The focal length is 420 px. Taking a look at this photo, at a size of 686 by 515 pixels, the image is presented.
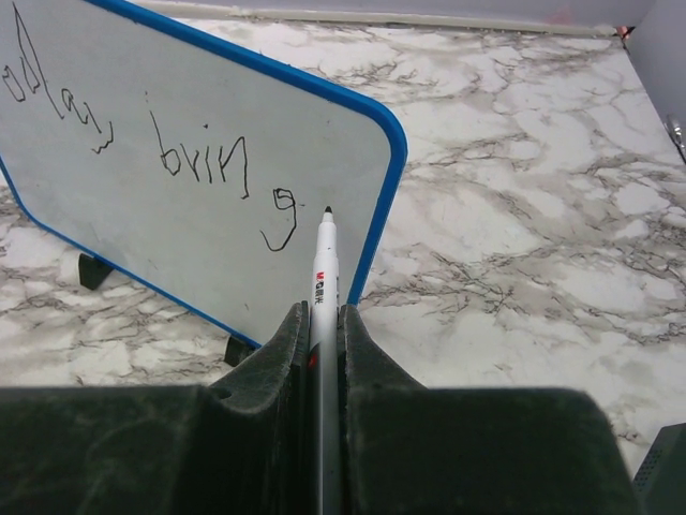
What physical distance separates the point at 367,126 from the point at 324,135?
0.069ft

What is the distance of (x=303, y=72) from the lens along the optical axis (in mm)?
168

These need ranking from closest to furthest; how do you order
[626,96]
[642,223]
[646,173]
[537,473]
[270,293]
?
[537,473]
[270,293]
[642,223]
[646,173]
[626,96]

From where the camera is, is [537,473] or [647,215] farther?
[647,215]

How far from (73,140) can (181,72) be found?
117 mm

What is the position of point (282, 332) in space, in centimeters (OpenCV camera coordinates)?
(-1.8, 2.0, 11.8)

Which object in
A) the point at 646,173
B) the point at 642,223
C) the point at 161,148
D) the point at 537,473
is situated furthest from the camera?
the point at 646,173

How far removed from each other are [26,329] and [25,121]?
16.4cm

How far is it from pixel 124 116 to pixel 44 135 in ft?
0.285

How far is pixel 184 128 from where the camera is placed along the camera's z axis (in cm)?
21.5

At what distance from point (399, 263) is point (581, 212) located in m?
0.199

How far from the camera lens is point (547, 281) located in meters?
0.378

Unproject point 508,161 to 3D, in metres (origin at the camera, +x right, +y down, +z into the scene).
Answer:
(0.173, -0.106, 0.446)

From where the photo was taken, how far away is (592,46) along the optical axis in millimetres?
557

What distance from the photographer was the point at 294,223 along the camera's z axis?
22.4 centimetres

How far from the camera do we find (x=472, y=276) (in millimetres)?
376

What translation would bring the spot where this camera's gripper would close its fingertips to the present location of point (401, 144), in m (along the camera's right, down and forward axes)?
(0.027, -0.065, 0.016)

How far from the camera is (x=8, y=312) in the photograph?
1.101 feet

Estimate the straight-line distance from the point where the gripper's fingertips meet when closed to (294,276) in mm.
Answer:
107

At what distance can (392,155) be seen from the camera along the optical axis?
0.168 meters

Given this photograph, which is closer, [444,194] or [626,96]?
[444,194]

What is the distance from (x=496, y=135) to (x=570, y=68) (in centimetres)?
17.5

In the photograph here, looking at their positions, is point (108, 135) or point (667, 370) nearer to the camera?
point (108, 135)

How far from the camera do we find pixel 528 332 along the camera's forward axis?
353mm

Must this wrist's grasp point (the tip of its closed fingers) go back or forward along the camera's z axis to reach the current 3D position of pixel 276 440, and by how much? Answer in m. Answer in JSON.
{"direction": "back", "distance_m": 0.084}

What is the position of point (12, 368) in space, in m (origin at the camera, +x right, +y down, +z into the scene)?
(-0.254, 0.082, 0.315)

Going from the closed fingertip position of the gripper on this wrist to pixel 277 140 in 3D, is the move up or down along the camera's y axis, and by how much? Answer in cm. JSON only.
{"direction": "up", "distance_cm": 7.5}
